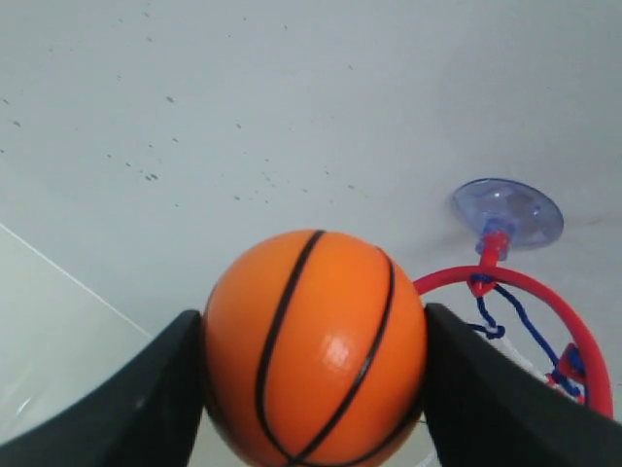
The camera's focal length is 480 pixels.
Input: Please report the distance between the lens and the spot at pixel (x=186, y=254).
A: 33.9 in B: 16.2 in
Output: B: 16.2 in
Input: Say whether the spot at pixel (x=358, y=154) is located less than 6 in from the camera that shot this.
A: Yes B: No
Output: B: No
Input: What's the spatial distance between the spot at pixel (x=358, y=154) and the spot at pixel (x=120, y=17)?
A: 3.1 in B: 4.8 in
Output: B: 4.8 in
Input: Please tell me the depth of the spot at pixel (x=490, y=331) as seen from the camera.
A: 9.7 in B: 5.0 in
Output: A: 9.7 in
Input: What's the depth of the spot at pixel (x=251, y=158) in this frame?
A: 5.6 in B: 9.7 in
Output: B: 9.7 in
